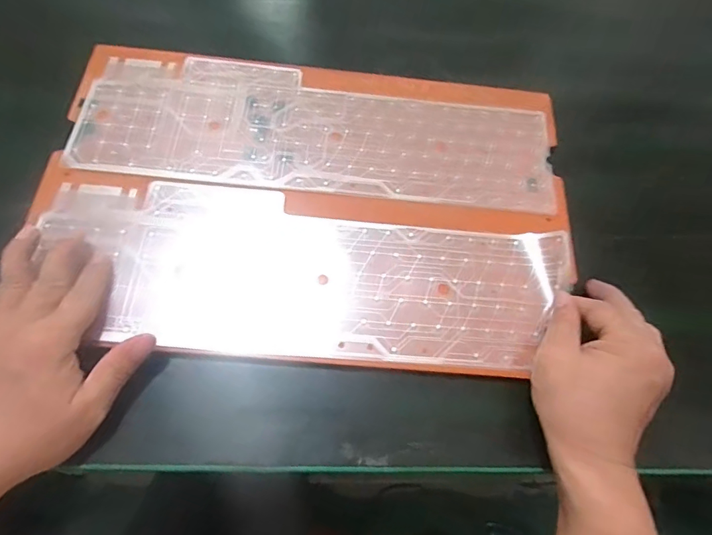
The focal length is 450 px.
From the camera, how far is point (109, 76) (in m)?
0.394

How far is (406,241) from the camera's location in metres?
0.358

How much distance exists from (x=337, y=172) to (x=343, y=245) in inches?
2.68

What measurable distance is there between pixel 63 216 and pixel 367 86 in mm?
278

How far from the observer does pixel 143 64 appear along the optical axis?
1.323 feet

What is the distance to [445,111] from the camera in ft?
1.342

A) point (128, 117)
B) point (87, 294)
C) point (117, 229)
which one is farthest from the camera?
point (128, 117)

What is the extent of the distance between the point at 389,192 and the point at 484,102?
0.141 metres

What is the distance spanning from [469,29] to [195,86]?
0.356m

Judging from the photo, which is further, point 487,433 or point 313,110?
point 313,110

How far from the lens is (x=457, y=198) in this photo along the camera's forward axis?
1.240 feet

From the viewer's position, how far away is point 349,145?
0.389 metres

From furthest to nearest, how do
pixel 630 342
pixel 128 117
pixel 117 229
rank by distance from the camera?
pixel 128 117, pixel 117 229, pixel 630 342

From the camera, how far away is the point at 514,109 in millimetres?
418

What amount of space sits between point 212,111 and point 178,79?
0.048m

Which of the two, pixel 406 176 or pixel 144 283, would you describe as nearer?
pixel 144 283

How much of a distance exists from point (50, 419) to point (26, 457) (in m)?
0.022

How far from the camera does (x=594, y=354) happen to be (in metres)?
0.283

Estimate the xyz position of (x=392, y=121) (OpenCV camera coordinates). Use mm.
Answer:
(33, -131, 402)

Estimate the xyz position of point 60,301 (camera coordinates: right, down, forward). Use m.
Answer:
(-0.193, 0.022, 0.293)

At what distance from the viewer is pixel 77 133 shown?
0.372m

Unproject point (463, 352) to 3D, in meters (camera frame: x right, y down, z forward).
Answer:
(0.079, 0.063, 0.328)

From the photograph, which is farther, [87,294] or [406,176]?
[406,176]
